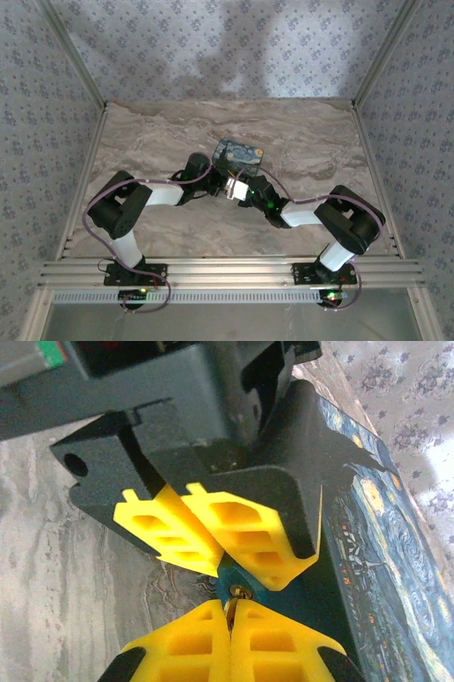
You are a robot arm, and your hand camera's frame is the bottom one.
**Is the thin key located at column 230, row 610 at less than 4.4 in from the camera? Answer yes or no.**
yes

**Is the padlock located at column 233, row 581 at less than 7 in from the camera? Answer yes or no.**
yes

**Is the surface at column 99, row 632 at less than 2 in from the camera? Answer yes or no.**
no

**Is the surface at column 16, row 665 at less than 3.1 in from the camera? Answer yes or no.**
no

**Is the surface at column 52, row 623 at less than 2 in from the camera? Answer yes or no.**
no

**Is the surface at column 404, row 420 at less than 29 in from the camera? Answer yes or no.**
yes

